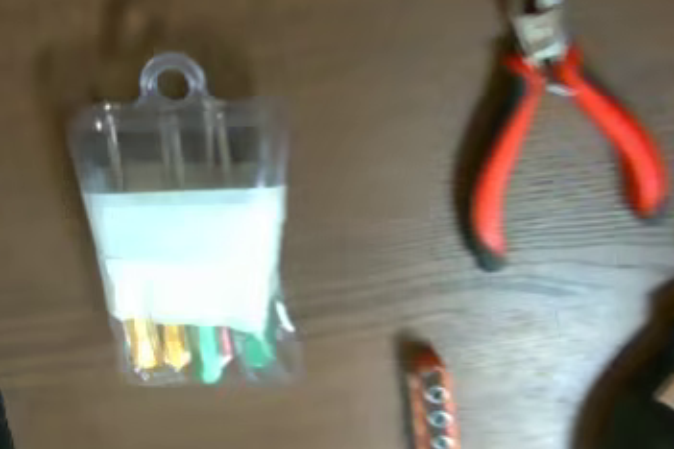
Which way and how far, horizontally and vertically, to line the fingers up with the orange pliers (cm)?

Right by 8.6 centimeters / up by 2.1 centimeters

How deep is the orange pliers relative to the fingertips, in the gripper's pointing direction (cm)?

Approximately 15.1 centimeters

